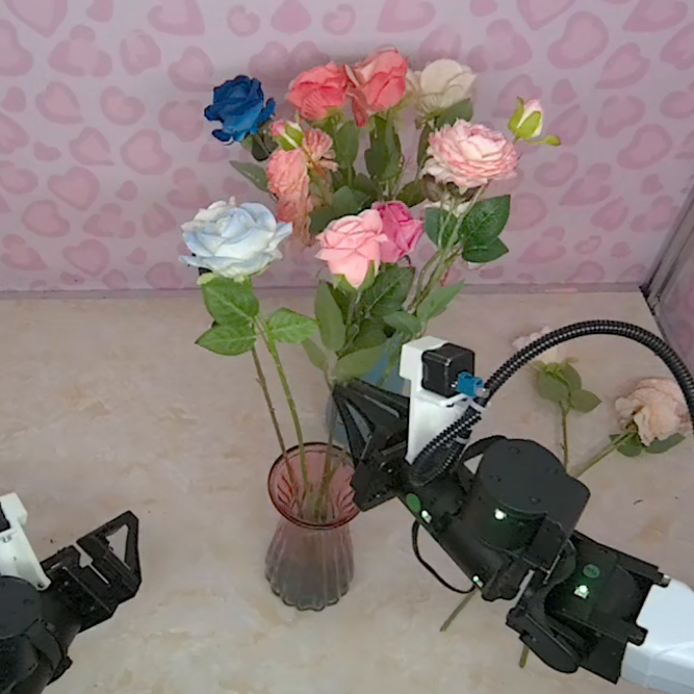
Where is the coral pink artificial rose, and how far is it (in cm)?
(316, 91), 81.4 cm
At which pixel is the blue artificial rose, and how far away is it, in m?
(241, 109), 0.793 m
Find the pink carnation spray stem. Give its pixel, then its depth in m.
(292, 170), 0.763 m
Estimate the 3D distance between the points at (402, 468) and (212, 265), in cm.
22.2
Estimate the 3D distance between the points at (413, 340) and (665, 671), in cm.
27.1
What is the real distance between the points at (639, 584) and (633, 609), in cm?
2.1
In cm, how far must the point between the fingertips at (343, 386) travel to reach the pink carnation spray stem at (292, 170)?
22.8
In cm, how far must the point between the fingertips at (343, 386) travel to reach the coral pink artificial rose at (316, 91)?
33.3
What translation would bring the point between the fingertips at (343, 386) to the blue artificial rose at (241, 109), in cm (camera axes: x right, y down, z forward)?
-9.0, -27.8, 11.3
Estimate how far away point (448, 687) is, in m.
0.855
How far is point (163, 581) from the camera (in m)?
0.937
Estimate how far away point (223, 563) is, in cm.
95.0
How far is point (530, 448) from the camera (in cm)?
52.2
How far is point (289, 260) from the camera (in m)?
0.655
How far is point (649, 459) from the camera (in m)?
1.038
